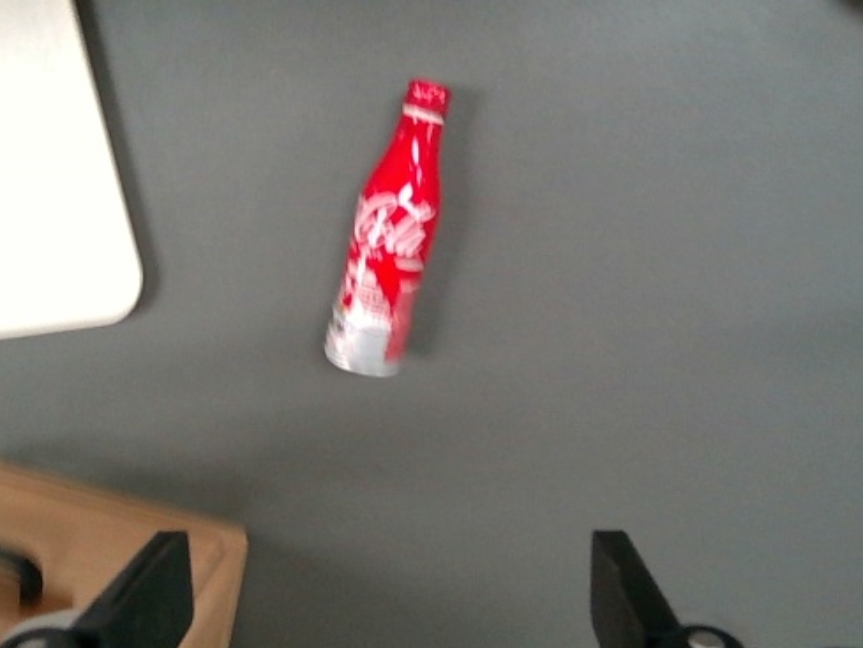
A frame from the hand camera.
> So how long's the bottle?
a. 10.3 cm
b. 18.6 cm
b.
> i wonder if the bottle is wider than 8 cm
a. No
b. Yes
a.
